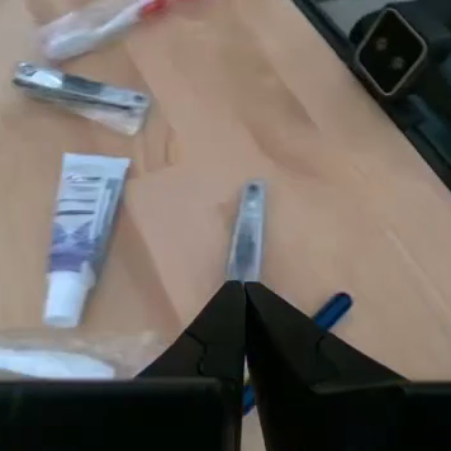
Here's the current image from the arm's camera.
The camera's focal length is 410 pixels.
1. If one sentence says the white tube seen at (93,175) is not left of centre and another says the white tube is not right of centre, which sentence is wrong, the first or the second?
the first
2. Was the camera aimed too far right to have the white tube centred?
yes
